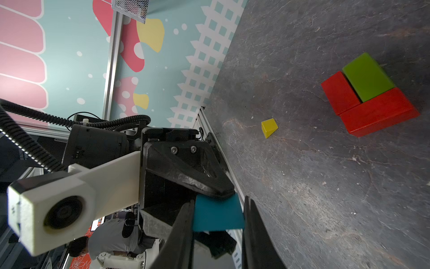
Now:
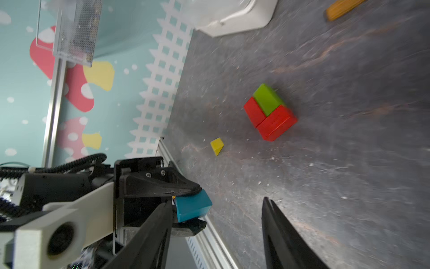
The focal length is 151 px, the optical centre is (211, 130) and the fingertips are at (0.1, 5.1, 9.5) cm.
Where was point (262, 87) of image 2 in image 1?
[364, 58]
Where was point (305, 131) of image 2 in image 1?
[428, 133]
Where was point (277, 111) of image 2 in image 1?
[384, 96]
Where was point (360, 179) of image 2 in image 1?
out of view
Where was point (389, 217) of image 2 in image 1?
out of view
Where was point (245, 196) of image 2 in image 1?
[298, 192]
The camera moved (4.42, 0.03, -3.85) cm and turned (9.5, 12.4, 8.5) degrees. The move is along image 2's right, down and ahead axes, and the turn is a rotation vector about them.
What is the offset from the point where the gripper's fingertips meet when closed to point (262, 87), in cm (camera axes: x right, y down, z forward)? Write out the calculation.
In image 1: (364, 58)
Lens distortion: small
Corrected for the turn = (364, 58) rotated by (-9.5, -12.4, -8.5) degrees = (295, 80)
Disparity in x = 295 − 262 = 33 px
Pixels from centre = 295 − 211 = 84 px
Depth = (focal length × move right − pixels from centre × move ahead) ÷ disparity = (151 × 4.42 − 84 × (-3.85)) ÷ 33 = (667.42 − (-323.4)) ÷ 33 = 990.82 ÷ 33 = 30.0 cm
Right of the camera ≈ 10.2 cm
Down from the camera ≈ -8.0 cm
Offset = (right, down, depth) − fingertips = (10.2, -8.0, 30.0) − (0.1, 5.1, 9.5) = (10.1, -13.1, 20.5) cm
Would the fingertips close on that exact spot? no
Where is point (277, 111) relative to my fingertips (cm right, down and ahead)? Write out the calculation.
In image 1: (384, 96)
Lens distortion: small
Corrected for the turn = (384, 96) rotated by (-9.5, -12.4, -8.5) degrees = (316, 107)
Disparity in x = 316 − 277 = 39 px
Pixels from centre = 316 − 211 = 105 px
Depth = (focal length × move right − pixels from centre × move ahead) ÷ disparity = (151 × 4.42 − 105 × (-3.85)) ÷ 39 = (667.42 − (-404.25)) ÷ 39 = 1071.67 ÷ 39 = 27.5 cm
Right of the camera ≈ 11.9 cm
Down from the camera ≈ -3.2 cm
Offset = (right, down, depth) − fingertips = (11.9, -3.2, 27.5) − (0.1, 5.1, 9.5) = (11.8, -8.3, 18.0) cm
Would the fingertips close on that exact spot? no
